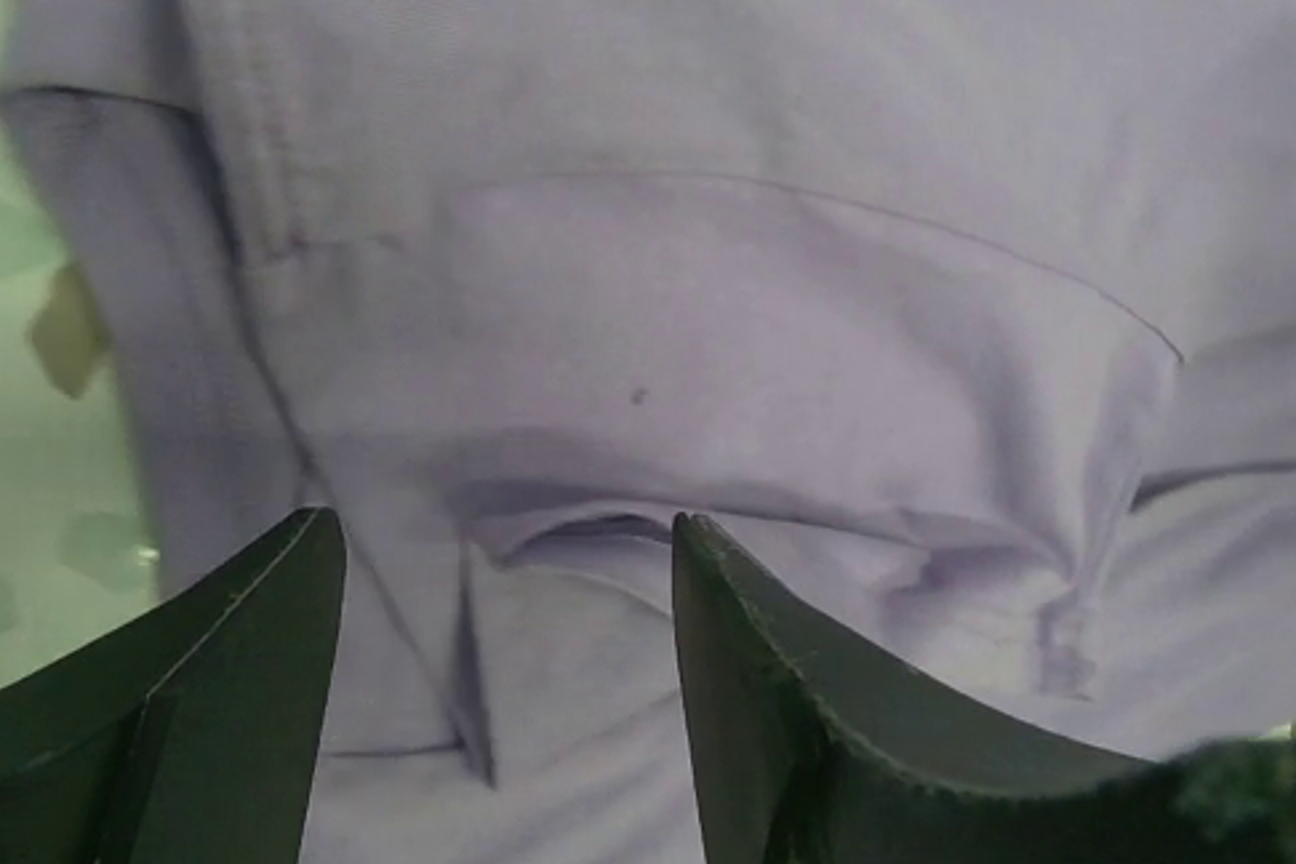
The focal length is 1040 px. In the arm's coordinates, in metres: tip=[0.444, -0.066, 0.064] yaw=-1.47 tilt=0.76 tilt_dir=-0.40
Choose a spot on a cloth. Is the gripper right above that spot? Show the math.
Cloth: pixel (534, 180)
Going straight down, the gripper lands at: (395, 440)
Offset right in the picture ≈ 0.028 m
Offset up in the picture ≈ 0.048 m
Picture right, in the arm's axes = (cos(yaw), sin(yaw)) = (cos(-1.47), sin(-1.47)) = (0.101, -0.995)
Picture up, in the arm's axes = (-sin(yaw), cos(yaw)) = (0.995, 0.101)
Move = offset right × picture right + offset up × picture up = 0.028 × (0.101, -0.995) + 0.048 × (0.995, 0.101) = (0.051, -0.023) m
Target = tip + move = (0.444, -0.066) + (0.051, -0.023) = (0.495, -0.089) m
Distance to move = √(0.051² + (-0.023)²) = 0.056 m
Lined up (within 0.02 m)? 0.056 ≥ 0.02, so no
